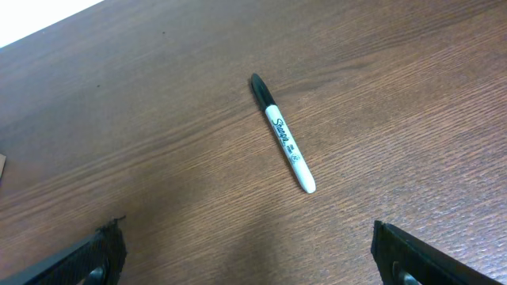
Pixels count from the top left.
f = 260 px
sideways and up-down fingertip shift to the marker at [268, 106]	Right 1.4 cm, then up 0.3 cm
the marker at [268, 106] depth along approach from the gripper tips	15.6 cm
